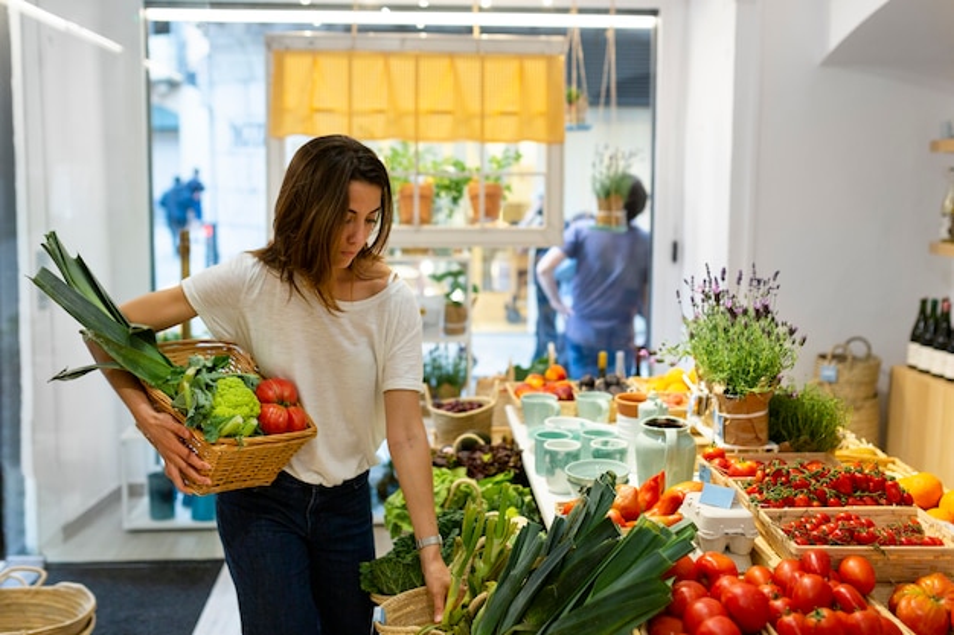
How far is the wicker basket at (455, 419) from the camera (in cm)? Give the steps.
Edges: (425, 402), (495, 402)
Physical size ≈ 29.6 cm
Size in the image = 495 - 425 = 70 px
Focal length ≈ 1000 px
Distance = focal length · physical size / size in the image = 1000 · 29.6 / 70 = 422.9 cm
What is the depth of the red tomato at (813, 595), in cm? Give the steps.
Edges: (788, 593), (832, 593)
Physical size ≈ 8.7 cm
Size in the image = 832 - 788 = 44 px
Distance = focal length · physical size / size in the image = 1000 · 8.7 / 44 = 197.7 cm
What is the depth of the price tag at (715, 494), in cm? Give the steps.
Edges: (701, 492), (734, 500)
Physical size ≈ 8.2 cm
Size in the image = √((734 - 701)² + (500 - 492)²) = 34 px
Distance = focal length · physical size / size in the image = 1000 · 8.2 / 34 = 241.2 cm
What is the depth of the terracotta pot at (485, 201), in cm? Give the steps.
Edges: (475, 179), (475, 223)
Physical size ≈ 21.2 cm
Size in the image = 223 - 179 = 44 px
Distance = focal length · physical size / size in the image = 1000 · 21.2 / 44 = 481.8 cm
